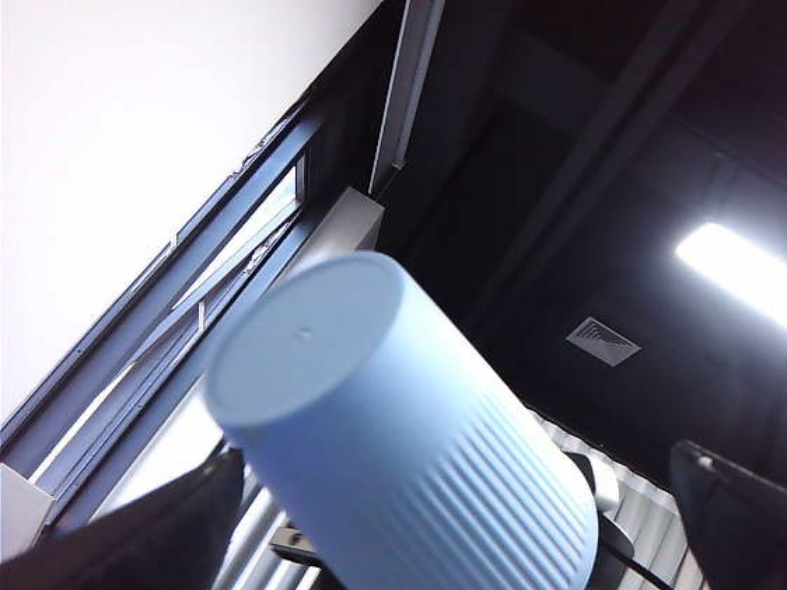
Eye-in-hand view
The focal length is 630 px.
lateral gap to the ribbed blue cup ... Left 0.6cm
